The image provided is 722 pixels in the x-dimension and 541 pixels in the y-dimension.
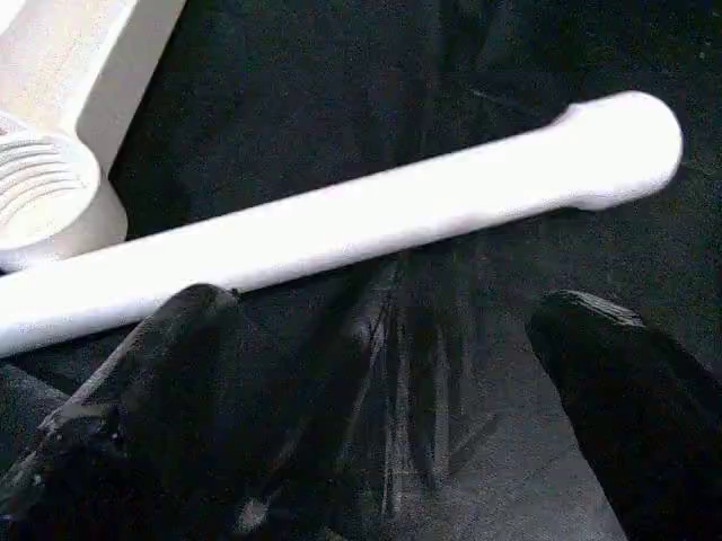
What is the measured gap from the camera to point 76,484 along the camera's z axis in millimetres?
53

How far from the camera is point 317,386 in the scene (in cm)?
16.5

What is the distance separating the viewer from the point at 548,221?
0.206 metres

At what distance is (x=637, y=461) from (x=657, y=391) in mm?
13

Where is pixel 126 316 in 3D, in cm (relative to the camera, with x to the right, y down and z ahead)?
(-8.9, 1.6, 16.8)

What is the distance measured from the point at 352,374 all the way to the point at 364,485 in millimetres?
38

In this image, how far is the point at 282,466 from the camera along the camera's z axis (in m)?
0.151

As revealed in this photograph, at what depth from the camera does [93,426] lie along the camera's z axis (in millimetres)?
57

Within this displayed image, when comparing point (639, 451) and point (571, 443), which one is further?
point (571, 443)

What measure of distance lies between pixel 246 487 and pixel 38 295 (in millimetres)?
102

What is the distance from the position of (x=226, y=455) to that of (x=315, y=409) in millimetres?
34

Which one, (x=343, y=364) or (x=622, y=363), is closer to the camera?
(x=622, y=363)

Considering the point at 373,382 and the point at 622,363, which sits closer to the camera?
the point at 622,363

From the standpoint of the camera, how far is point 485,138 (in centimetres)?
23.2

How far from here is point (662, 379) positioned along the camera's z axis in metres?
0.066

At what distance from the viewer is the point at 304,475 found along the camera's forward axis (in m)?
0.150

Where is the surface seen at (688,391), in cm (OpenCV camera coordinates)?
(4.7, 1.7, 6.4)
